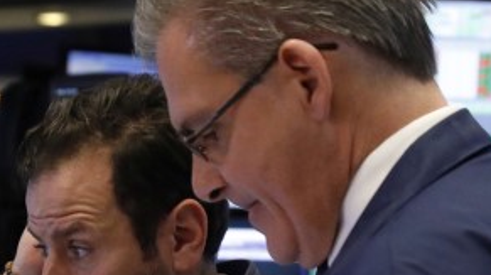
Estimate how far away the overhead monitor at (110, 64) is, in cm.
565.2
